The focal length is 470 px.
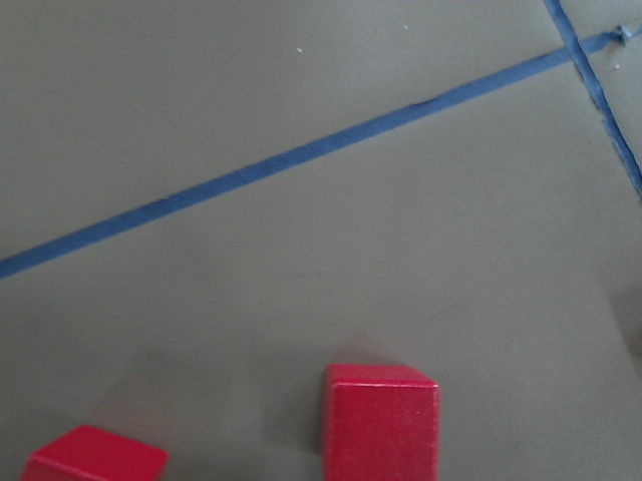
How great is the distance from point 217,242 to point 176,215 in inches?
1.09

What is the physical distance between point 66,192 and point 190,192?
6.8cm

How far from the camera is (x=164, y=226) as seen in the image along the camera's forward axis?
0.263 m

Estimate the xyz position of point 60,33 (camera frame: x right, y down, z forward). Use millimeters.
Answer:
(-153, -123, 272)

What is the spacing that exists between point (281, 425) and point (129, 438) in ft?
0.265

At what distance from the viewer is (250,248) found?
0.867 ft

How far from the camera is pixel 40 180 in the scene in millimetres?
262

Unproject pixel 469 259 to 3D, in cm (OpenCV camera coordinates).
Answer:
(8.6, 0.9, 27.1)

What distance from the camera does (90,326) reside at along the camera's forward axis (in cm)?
25.4

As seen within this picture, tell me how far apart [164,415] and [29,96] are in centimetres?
19.6

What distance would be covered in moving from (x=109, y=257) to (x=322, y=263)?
11.8 centimetres

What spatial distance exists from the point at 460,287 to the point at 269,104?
0.154 metres

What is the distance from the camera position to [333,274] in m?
0.265

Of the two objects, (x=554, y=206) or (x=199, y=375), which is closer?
(x=199, y=375)

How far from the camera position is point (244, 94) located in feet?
0.900

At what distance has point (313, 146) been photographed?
273 mm

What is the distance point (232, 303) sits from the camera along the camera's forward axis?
0.854ft

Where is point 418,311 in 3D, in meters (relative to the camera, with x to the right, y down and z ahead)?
(0.055, 0.039, 0.265)

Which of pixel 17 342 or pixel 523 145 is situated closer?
pixel 17 342

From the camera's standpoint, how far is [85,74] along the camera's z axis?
270 millimetres
